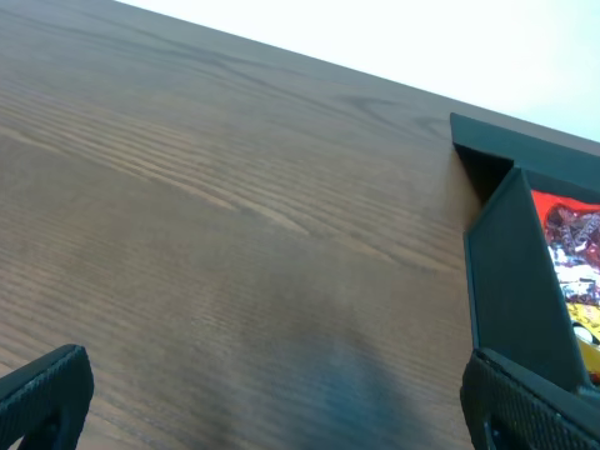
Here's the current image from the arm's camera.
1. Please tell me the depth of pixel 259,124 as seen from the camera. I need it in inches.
Around 16.7 in
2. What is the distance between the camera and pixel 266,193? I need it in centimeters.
Around 35.0 cm
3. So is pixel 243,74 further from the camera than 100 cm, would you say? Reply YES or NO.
NO
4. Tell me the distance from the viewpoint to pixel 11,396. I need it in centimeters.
Around 6.6 cm
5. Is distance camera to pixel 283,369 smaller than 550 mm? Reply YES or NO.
YES
